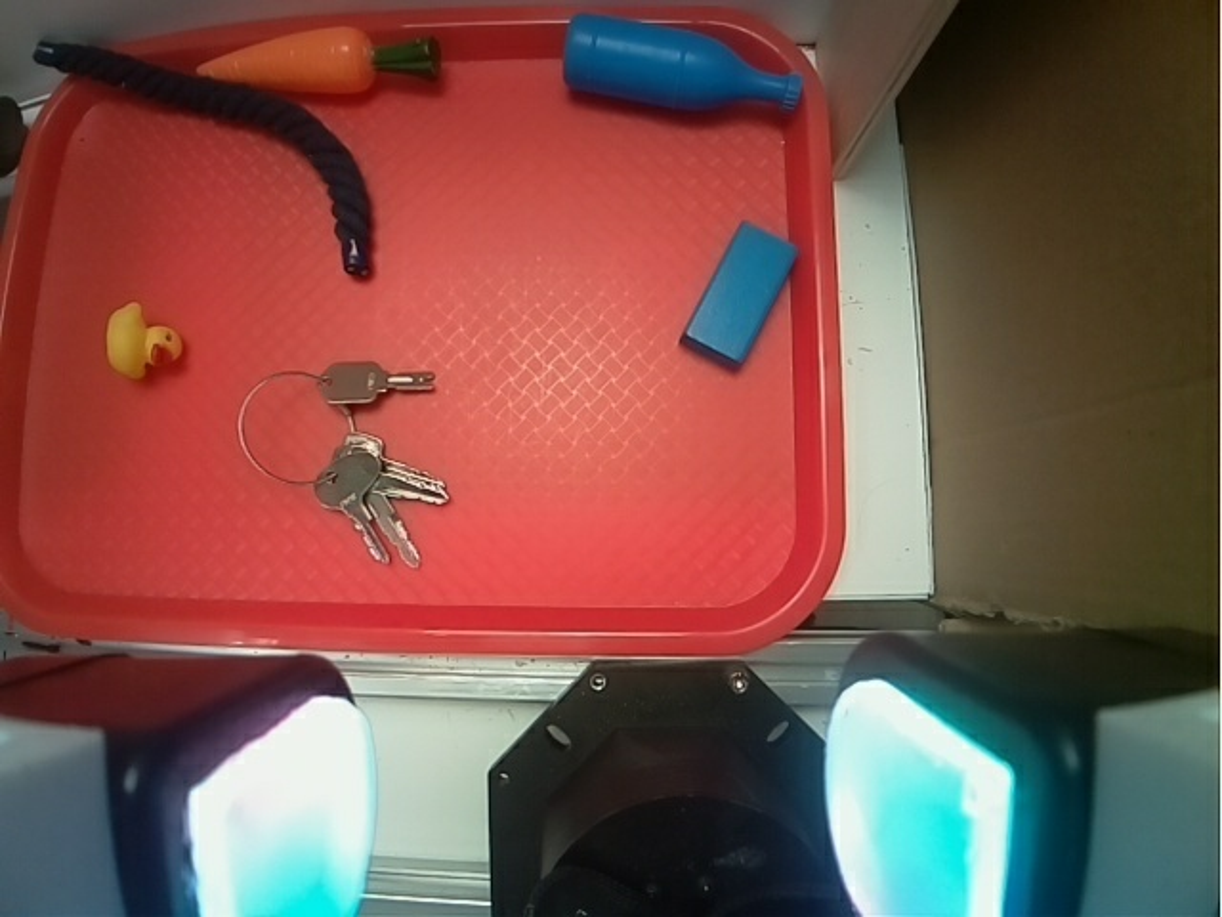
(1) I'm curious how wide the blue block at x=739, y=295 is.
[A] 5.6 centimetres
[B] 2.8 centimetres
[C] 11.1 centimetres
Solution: B
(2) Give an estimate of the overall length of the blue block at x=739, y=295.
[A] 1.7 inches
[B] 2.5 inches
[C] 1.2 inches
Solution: B
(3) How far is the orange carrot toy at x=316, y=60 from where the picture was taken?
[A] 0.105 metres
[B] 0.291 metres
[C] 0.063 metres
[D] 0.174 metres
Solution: B
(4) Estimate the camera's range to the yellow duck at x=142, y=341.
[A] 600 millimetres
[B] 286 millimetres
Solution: B
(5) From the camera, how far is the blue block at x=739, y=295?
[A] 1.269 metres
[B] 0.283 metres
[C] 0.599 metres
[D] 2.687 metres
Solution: B
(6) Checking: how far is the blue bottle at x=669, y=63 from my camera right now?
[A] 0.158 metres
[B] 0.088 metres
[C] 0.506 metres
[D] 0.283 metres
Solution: D
